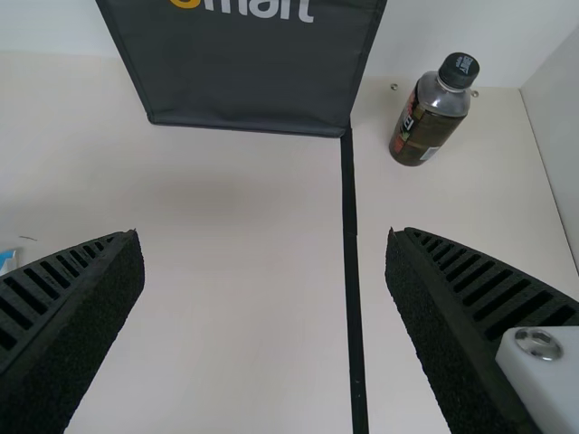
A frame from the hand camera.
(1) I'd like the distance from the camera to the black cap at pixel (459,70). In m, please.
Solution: 0.395 m
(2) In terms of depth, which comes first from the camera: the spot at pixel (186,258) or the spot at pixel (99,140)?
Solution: The spot at pixel (186,258)
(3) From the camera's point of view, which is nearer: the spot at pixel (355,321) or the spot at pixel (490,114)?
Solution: The spot at pixel (355,321)
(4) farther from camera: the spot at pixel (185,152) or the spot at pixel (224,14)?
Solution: The spot at pixel (185,152)
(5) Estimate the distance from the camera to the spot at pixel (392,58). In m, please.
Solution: 0.578 m
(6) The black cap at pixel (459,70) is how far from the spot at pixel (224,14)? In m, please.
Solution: 0.265 m
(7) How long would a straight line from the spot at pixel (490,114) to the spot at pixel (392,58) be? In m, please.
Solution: 0.189 m
